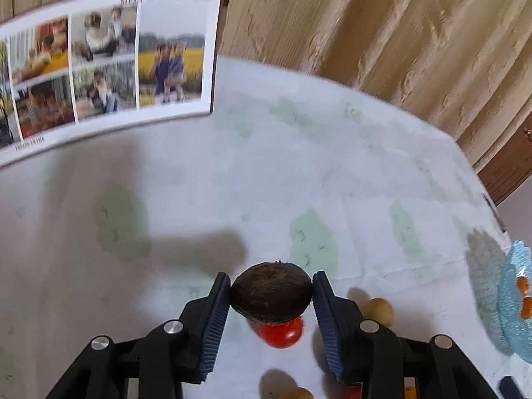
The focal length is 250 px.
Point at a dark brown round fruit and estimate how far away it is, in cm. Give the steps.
Pixel: (271, 292)
Edges: (271, 262), (271, 324)
Apparent size = 324 − 262 = 62 px
True size ≈ 2.9 cm
Depth = focal length × true size / apparent size = 250 × 2.9 / 62 = 11.7 cm
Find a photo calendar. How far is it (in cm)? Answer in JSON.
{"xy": [80, 78], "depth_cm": 15.4}
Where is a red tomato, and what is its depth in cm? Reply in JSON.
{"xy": [280, 333], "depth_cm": 14.0}
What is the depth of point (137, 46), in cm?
16.8
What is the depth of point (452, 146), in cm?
47.3
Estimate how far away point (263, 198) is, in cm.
21.5
